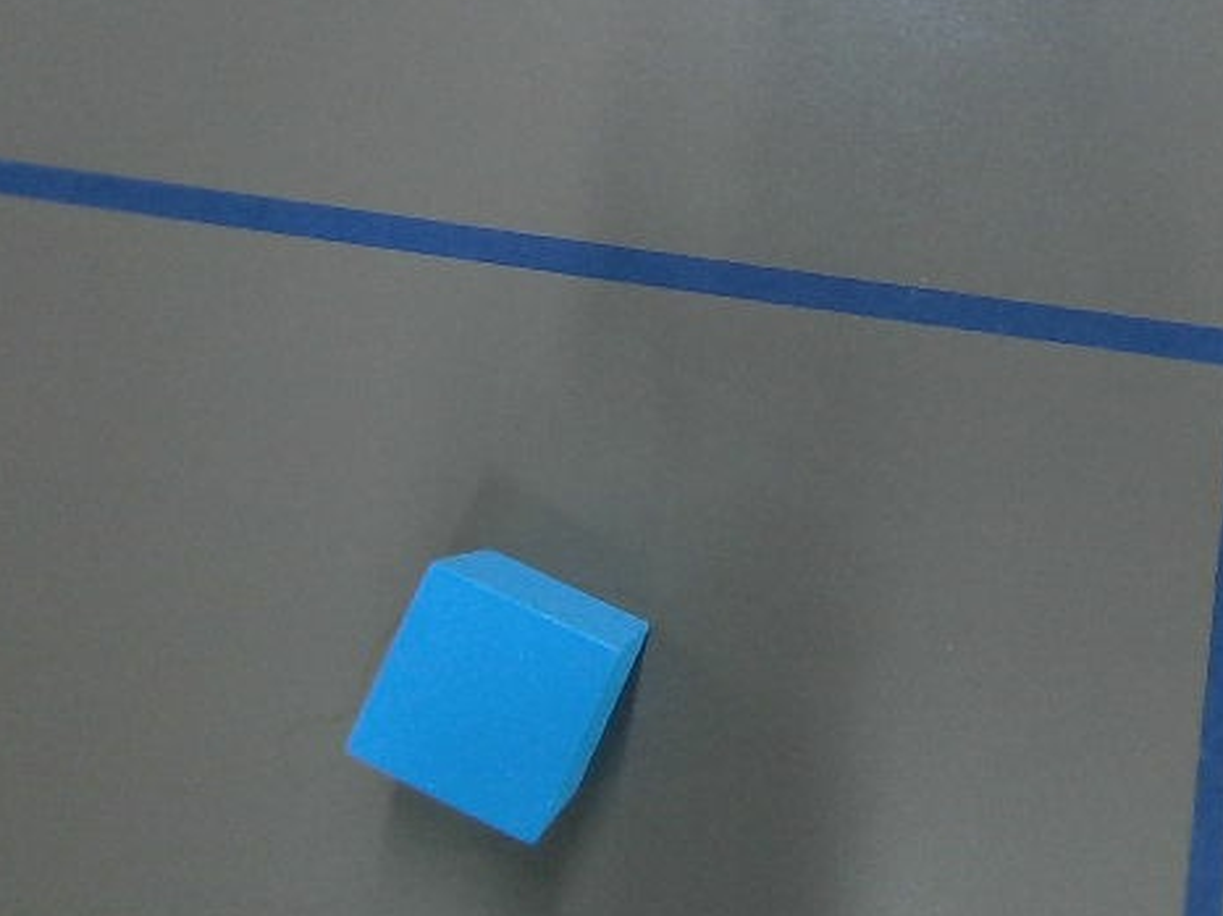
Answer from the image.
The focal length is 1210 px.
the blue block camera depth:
11.0 inches
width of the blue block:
2.1 inches
